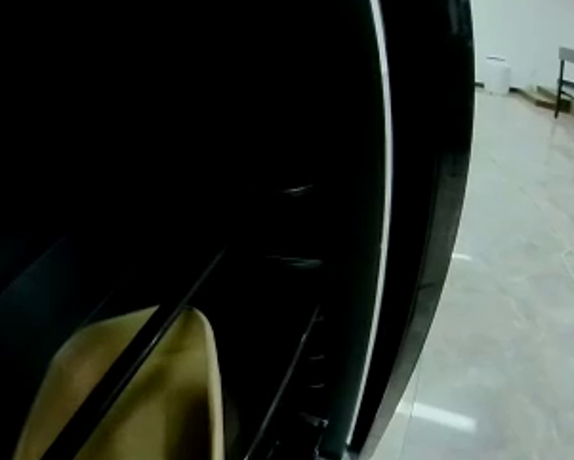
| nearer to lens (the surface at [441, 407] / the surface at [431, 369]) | The surface at [441, 407] |
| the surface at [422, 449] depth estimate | 57 cm |
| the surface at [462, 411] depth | 65 cm |
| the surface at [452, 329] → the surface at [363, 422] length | 59 cm |
